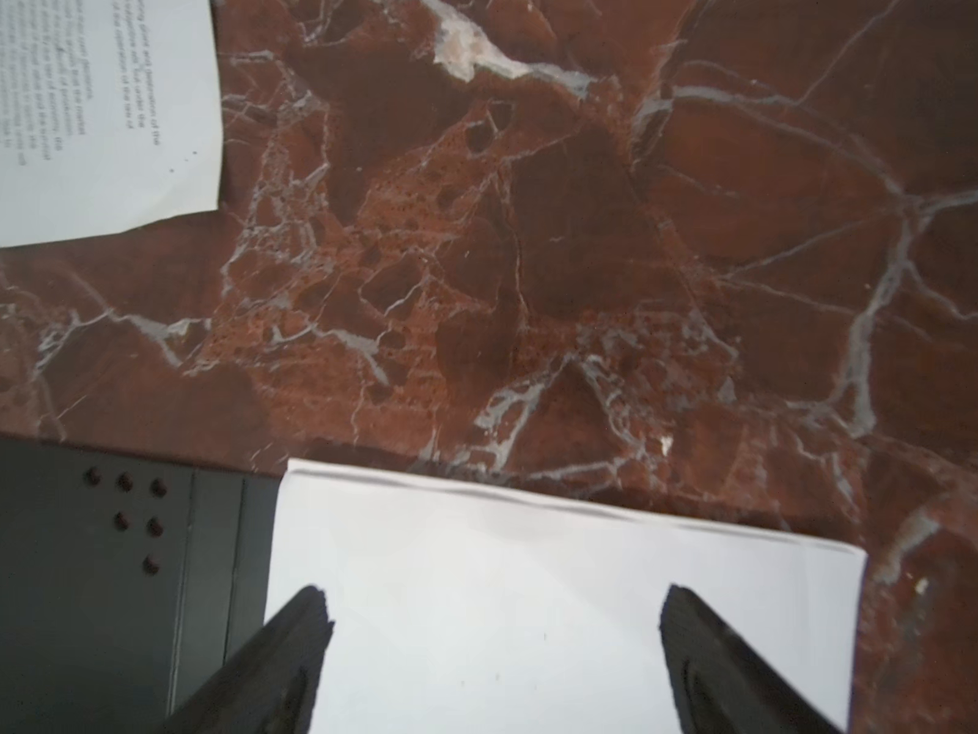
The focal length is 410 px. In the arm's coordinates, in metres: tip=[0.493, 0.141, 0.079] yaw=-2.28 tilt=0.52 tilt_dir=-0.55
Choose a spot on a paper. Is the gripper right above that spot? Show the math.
Paper: pixel (494, 594)
Going straight down, the gripper lands at: (499, 519)
Offset right in the picture ~ -0.001 m
Offset up in the picture ~ -0.026 m
Picture right, in the arm's axes = (cos(yaw), sin(yaw)) = (cos(-2.28), sin(-2.28)) = (-0.651, -0.759)
Picture up, in the arm's axes = (-sin(yaw), cos(yaw)) = (0.759, -0.651)
Move = offset right * picture right + offset up * picture up = -0.001 * (-0.651, -0.759) + (-0.026) * (0.759, -0.651) = (-0.019, 0.018) m
Goal = tip + move = (0.493, 0.141) + (-0.019, 0.018) = (0.474, 0.159) m
Length of the move = sqrt((-0.019)**2 + 0.018**2) = 0.026 m
Lined up (within 0.02 m)? 0.026 >= 0.02, so no
